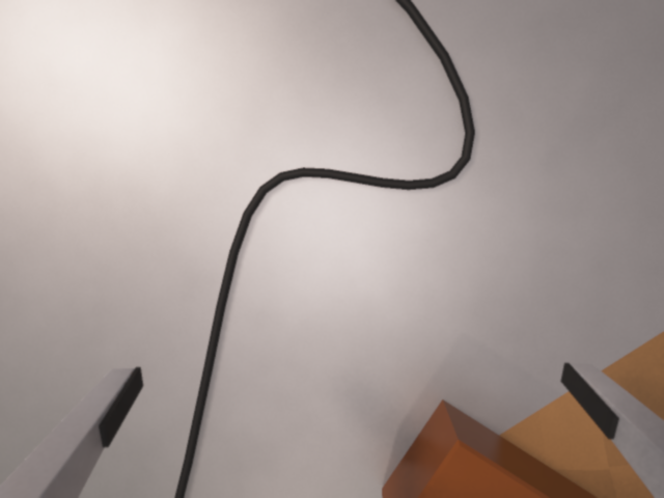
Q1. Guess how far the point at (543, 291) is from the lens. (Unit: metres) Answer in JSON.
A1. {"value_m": 0.185}

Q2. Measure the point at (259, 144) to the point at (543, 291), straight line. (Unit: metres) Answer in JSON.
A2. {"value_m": 0.128}

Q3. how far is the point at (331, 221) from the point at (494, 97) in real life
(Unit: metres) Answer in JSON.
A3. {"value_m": 0.080}

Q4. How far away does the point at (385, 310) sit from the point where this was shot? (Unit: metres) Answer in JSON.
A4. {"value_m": 0.190}

